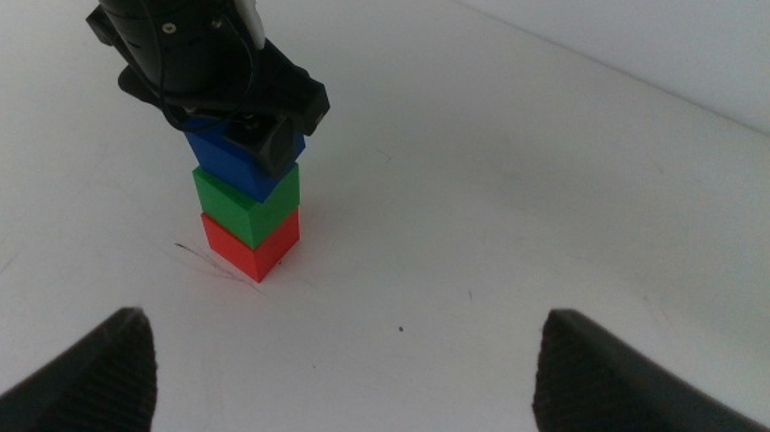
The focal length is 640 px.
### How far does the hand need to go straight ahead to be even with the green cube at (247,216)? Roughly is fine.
roughly 0.28m

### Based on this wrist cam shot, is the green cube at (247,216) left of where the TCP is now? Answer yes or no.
yes

